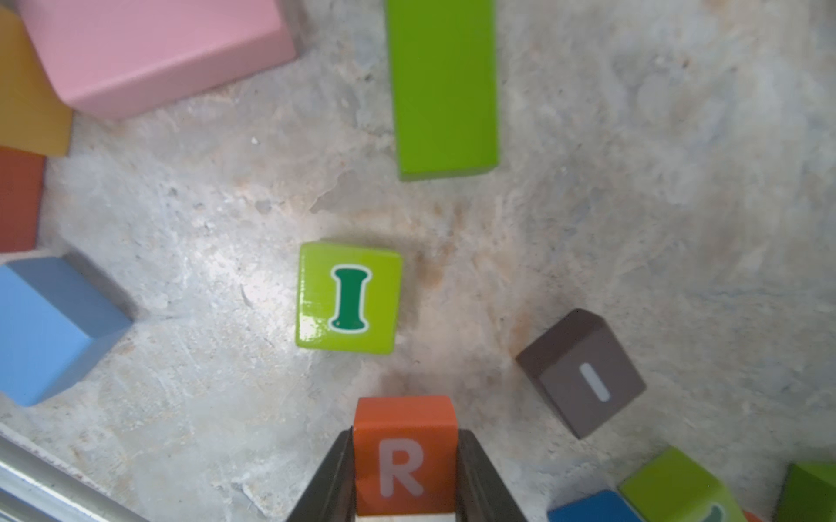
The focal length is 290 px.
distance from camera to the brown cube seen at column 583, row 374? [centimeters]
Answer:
9.7 centimeters
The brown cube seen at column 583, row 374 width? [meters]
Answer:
0.030 meters
